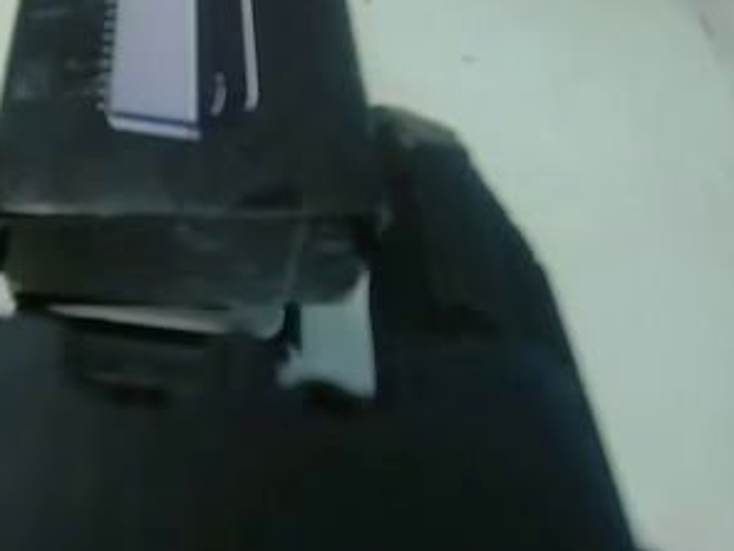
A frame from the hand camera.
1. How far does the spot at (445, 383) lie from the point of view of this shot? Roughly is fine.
around 6 cm
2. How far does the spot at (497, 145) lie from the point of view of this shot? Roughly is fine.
around 20 cm
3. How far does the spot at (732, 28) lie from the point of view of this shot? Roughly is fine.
around 27 cm
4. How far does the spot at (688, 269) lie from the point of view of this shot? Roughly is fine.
around 21 cm
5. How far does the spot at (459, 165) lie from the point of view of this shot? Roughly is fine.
around 10 cm
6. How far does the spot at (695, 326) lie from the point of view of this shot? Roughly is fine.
around 20 cm
